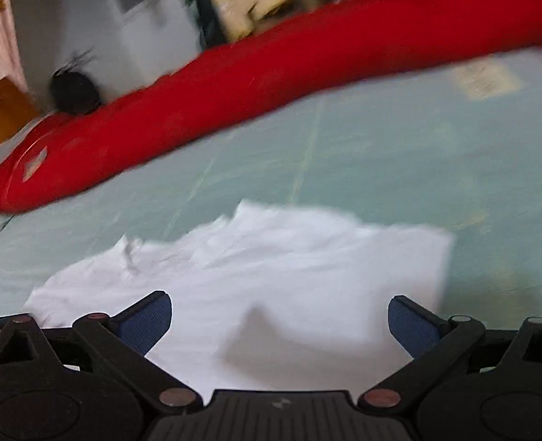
depth at point (322, 154)	387 millimeters
point (415, 52) camera distance	446 millimeters
deeper of point (294, 187) and point (68, 65)	point (68, 65)
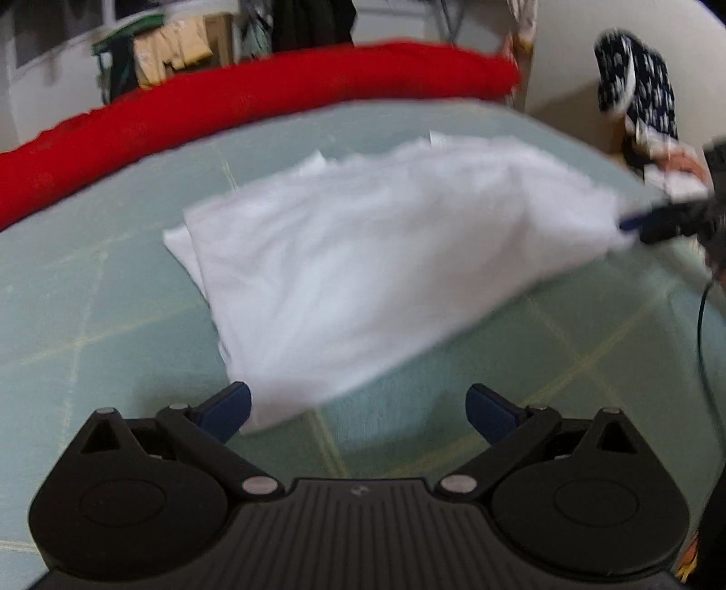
depth at point (614, 377)	162 millimeters
point (305, 290) camera distance	208 millimeters
deeper of point (344, 518) and point (253, 231)	point (253, 231)
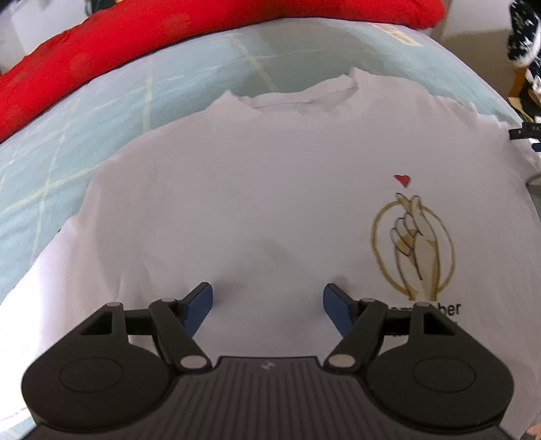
depth at point (384, 217)	183 millimeters
point (113, 41) camera distance	318 millimeters
deeper of point (333, 69) and point (270, 263)	point (333, 69)
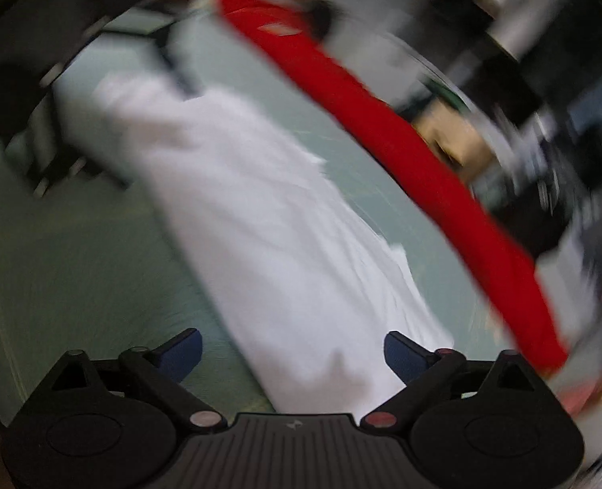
depth at point (112, 371)	73 millimeters
point (294, 381) camera distance	174 millimeters
deeper of point (270, 59) and point (259, 240)	point (270, 59)
